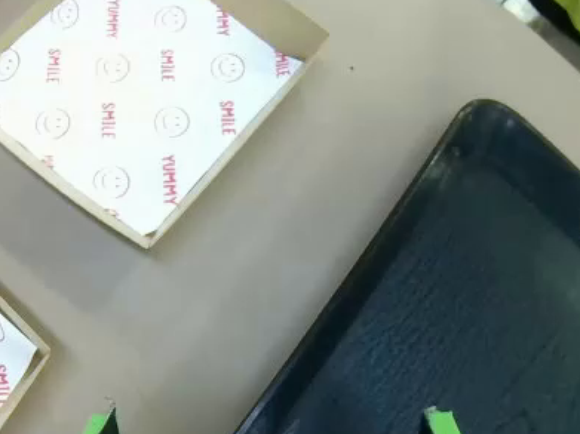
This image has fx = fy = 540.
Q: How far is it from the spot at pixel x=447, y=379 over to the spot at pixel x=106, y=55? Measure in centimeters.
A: 24.9
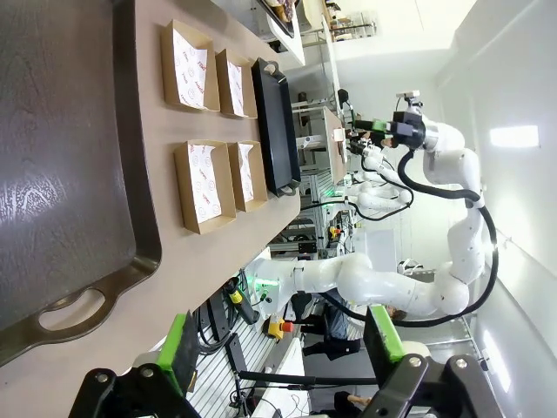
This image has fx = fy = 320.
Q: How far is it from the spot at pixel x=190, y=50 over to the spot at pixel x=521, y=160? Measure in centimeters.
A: 296.2
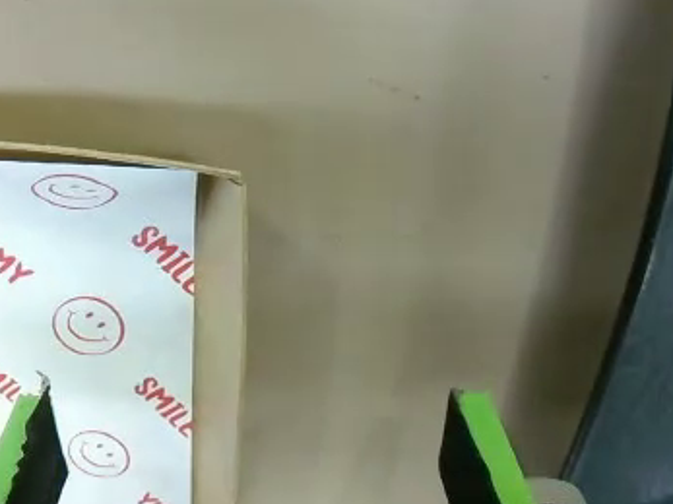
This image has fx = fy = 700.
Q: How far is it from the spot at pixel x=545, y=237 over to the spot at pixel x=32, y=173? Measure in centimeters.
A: 11.9
